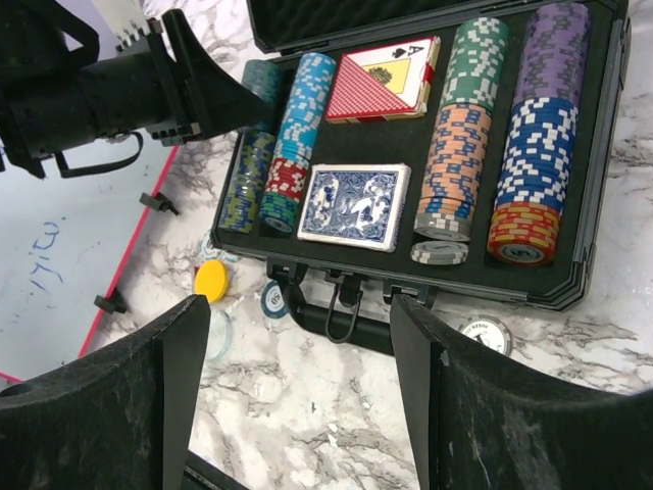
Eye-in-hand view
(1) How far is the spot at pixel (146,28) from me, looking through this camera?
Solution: Around 0.339 metres.
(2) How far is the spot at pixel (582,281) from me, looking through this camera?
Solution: Around 0.255 metres.
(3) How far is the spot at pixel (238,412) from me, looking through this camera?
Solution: Around 0.441 metres.
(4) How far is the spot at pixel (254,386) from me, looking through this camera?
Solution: Around 0.437 metres.
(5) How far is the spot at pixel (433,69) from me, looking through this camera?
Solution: Around 0.344 metres.
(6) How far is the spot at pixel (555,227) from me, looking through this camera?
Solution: Around 0.265 metres.
